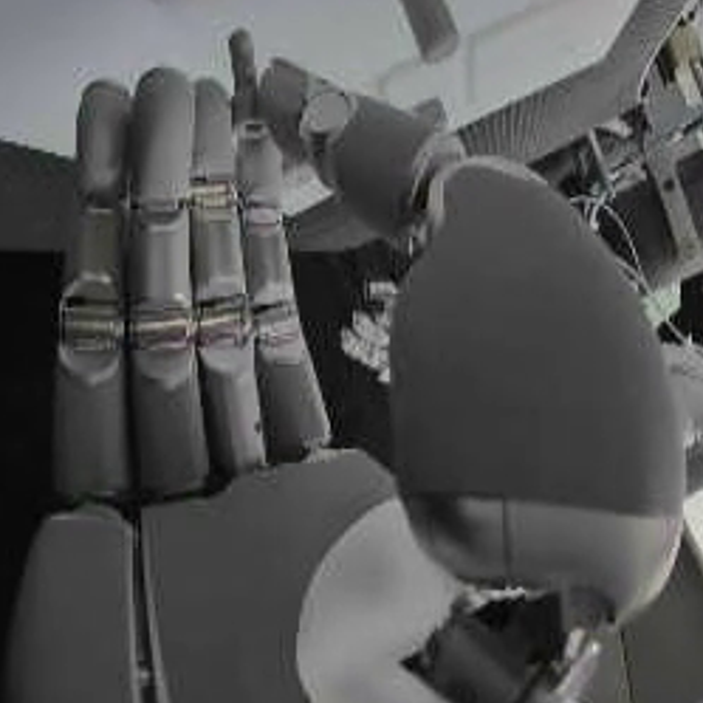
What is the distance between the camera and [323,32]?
14.9cm

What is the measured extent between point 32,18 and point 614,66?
528 millimetres

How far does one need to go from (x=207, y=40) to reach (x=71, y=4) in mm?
58

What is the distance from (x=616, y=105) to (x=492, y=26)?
1.706 ft

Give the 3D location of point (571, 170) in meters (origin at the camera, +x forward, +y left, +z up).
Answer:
(1.279, -0.877, 0.523)

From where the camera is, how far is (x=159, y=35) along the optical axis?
11.2 cm

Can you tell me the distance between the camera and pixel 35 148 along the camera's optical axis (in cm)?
14.9

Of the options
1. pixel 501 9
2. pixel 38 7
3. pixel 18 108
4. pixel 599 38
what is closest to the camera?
pixel 38 7

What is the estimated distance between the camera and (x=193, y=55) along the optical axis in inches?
5.14

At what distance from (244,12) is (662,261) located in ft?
4.70

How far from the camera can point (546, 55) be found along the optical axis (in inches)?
9.67

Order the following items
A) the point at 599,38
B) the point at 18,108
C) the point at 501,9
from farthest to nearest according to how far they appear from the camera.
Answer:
the point at 599,38 → the point at 501,9 → the point at 18,108

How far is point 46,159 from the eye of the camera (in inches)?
6.41

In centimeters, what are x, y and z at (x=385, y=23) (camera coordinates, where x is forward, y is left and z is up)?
(15.8, -1.8, 12.9)

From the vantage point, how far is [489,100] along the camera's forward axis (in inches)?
11.68

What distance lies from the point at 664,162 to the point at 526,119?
98.9 centimetres

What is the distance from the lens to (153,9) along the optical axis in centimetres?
10.0

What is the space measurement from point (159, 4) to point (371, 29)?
10.5 centimetres

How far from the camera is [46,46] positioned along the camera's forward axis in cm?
9.1

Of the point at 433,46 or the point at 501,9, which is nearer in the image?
the point at 433,46

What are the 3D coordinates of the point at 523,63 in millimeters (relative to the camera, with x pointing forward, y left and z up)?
(247, -142, 176)

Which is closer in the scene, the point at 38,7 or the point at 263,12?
the point at 38,7
